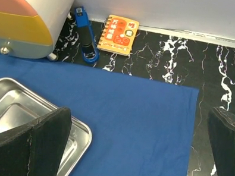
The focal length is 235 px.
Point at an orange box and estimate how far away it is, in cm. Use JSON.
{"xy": [118, 35], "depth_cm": 57.6}
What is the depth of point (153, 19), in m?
0.593
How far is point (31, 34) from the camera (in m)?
0.432
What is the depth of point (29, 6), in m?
0.373
